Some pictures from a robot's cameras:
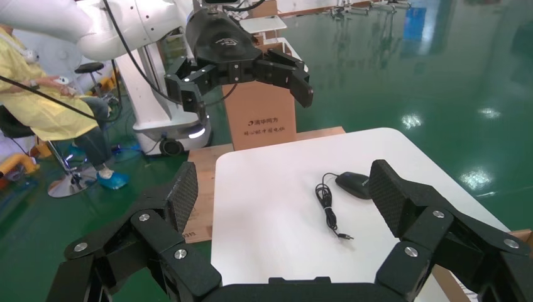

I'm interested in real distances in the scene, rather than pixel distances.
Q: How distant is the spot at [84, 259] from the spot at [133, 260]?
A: around 0.7in
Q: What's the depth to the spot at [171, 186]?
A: around 4.7in
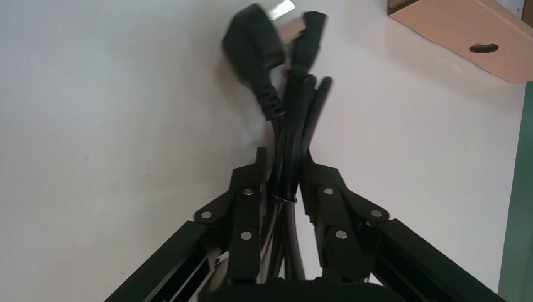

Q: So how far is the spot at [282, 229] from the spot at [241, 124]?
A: around 2.5in
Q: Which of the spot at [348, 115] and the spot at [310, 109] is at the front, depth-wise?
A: the spot at [310, 109]
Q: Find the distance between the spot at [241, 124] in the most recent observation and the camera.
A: around 6.3in
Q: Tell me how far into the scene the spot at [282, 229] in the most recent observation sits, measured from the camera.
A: around 5.4in
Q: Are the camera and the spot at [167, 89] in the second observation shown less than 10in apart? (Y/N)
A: Y
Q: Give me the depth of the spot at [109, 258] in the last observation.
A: around 5.3in
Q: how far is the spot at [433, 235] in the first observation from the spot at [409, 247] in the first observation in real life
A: around 0.5in
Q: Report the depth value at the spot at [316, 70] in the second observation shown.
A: around 7.1in
